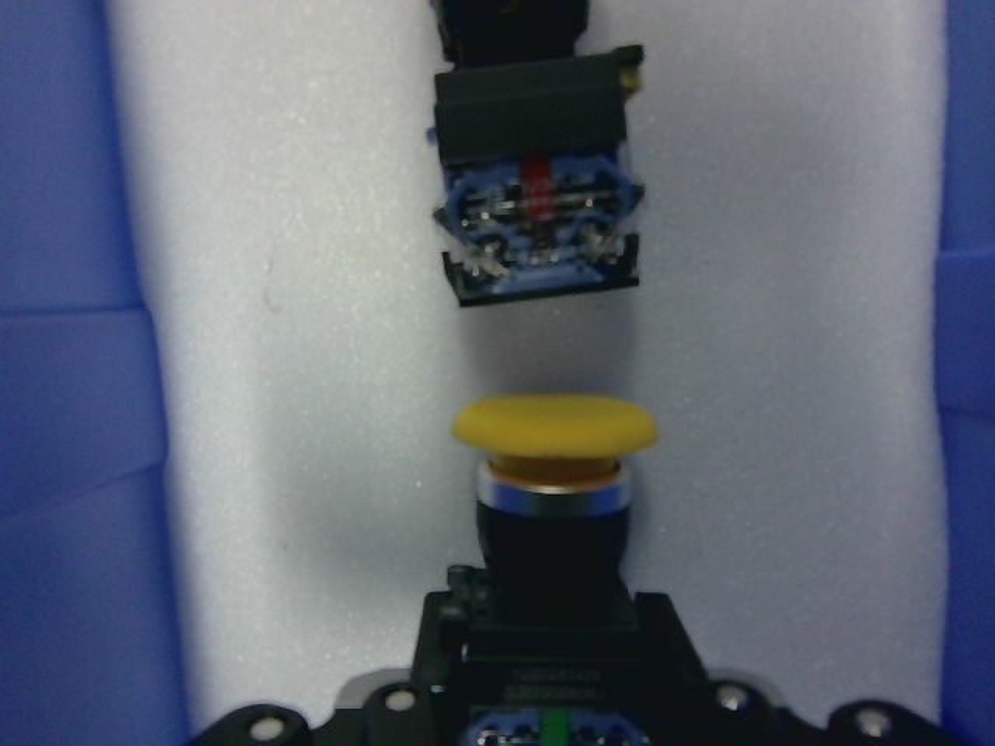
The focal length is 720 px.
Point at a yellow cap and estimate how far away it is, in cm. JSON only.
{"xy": [540, 426], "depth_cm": 14.5}
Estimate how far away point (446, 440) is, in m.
0.186
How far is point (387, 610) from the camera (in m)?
0.190
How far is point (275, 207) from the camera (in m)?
0.180
